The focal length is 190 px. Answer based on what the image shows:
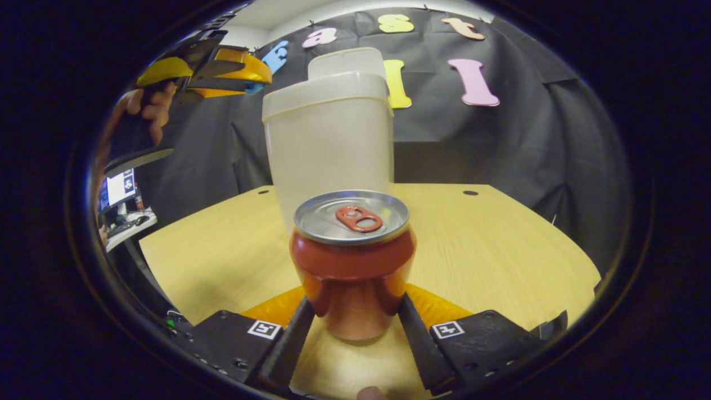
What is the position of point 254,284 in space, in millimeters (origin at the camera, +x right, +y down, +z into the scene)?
(-148, 137, 204)

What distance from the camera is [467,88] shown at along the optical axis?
1.560ft

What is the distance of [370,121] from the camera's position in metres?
0.212

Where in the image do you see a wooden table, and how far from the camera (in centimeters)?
(492, 244), 24.1 centimeters

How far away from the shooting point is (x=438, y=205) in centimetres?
45.6

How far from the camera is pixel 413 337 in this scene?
6.7 cm

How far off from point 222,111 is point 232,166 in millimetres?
465

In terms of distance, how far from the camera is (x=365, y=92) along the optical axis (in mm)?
194

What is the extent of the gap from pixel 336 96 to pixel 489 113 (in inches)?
26.21

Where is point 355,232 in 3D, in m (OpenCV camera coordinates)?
(0.000, 0.015, 0.074)

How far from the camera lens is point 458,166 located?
24.83 inches

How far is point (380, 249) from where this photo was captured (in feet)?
0.241

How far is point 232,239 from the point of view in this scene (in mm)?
343

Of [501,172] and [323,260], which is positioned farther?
[501,172]

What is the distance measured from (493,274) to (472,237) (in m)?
0.113

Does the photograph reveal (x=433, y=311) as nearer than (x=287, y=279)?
Yes

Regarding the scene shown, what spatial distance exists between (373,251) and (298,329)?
0.237 ft

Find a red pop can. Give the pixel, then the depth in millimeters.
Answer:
[353, 267], 70 millimeters

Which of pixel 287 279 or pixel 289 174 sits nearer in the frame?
pixel 287 279
